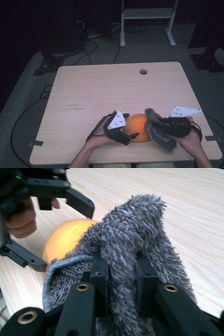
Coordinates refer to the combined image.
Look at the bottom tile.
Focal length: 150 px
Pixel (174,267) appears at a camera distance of 0.098 m.
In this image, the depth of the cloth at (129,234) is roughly 0.082 m.
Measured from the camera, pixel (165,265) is 0.096 m away.
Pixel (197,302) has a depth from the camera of 0.196 m.
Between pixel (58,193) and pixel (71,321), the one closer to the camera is pixel (71,321).
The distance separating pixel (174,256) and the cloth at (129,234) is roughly 0.036 m.
